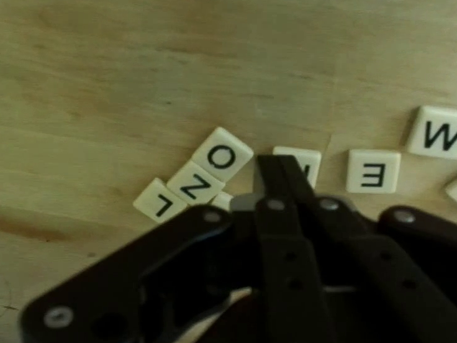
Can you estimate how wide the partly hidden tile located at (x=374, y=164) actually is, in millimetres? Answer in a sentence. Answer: A grasp on the partly hidden tile located at (x=374, y=164) requires a jaw opening of about 19 millimetres.
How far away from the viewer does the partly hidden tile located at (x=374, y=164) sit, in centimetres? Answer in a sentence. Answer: The partly hidden tile located at (x=374, y=164) appears at a camera distance of 17.6 centimetres.
